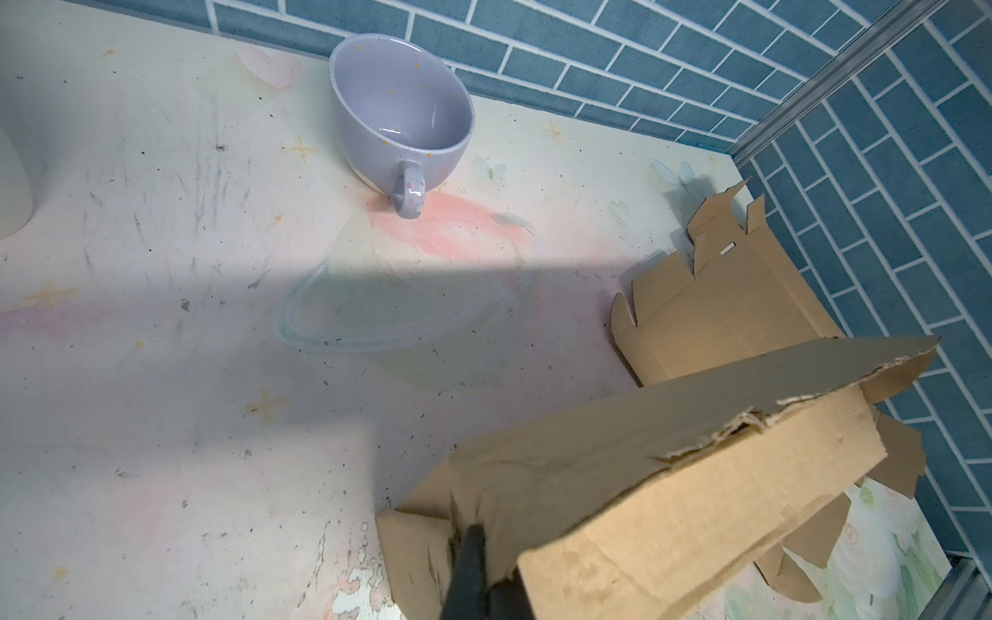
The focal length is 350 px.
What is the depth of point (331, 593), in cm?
21.6
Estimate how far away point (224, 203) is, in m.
0.273
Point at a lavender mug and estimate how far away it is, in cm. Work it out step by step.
Position in the image: (401, 104)
Opposite edges: (348, 162), (442, 62)
Apparent size = √((442 - 348)² + (162 - 62)²) = 137 px
Physical size ≈ 12.5 cm
Distance = focal length × physical size / apparent size = 350 × 12.5 / 137 = 31.9 cm
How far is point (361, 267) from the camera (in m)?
0.299
